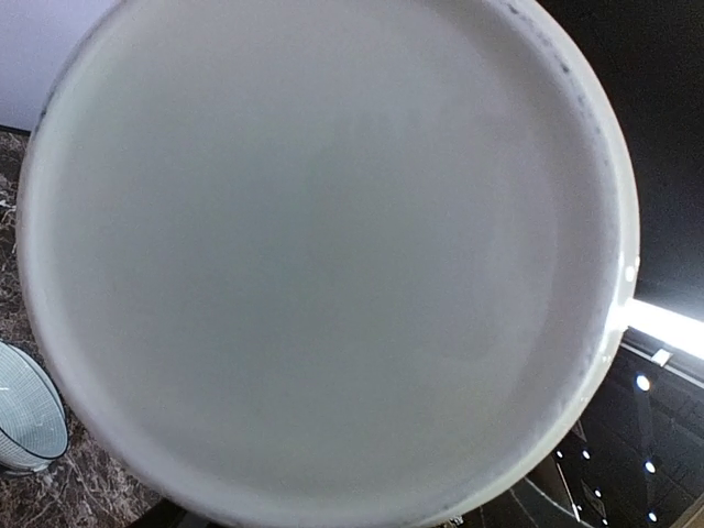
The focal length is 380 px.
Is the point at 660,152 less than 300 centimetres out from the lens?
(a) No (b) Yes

(b)

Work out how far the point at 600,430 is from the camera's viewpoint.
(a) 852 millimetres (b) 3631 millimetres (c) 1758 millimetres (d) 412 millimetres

(b)

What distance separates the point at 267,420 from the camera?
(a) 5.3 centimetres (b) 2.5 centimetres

(a)

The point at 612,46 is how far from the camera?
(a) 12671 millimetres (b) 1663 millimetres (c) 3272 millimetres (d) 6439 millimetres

(b)

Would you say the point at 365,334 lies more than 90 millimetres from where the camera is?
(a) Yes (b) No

(b)

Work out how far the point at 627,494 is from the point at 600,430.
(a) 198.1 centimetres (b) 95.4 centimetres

(b)

